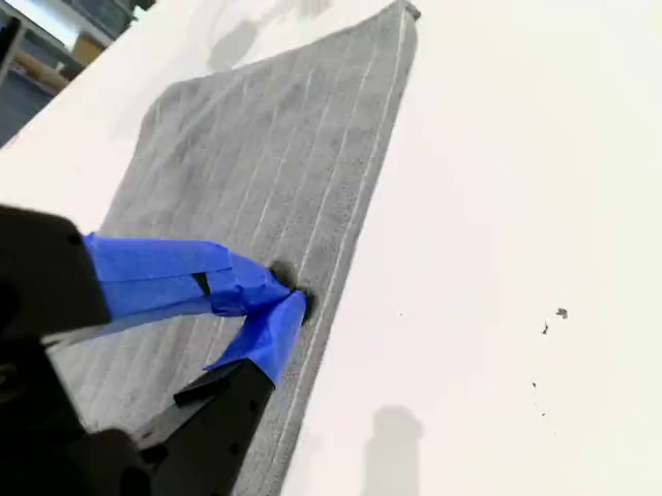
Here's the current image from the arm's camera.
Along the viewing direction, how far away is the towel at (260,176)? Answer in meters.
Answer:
About 0.310 m
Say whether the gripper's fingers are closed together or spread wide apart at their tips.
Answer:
closed together
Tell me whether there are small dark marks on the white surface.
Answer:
yes, there are a few
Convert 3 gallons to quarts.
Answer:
12 quarts
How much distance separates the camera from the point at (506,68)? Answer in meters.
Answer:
About 0.227 m
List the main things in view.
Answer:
a gray striped cloth, a white table, a black gripper with blue-covered fingers
